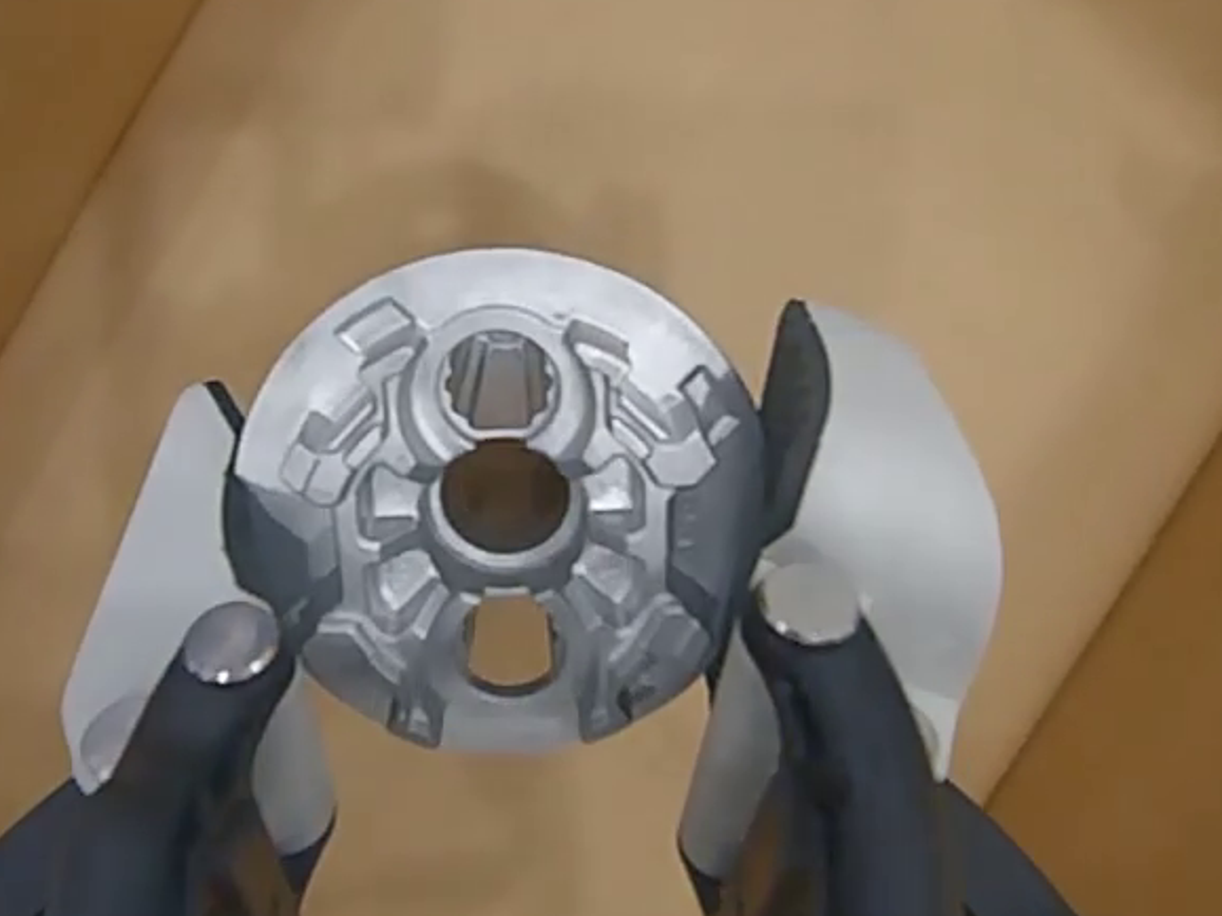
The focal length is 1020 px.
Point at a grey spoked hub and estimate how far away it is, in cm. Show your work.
Pixel: (488, 429)
Edge pixels: (404, 733), (587, 263)
Size in the image = sqrt((587 - 404)^2 + (733 - 263)^2) = 504 px
Actual size: about 5.3 cm
Depth = focal length * actual size / size in the image = 1020 * 5.3 / 504 = 10.7 cm
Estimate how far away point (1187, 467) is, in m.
0.20
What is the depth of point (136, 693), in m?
0.09
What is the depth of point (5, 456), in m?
0.17
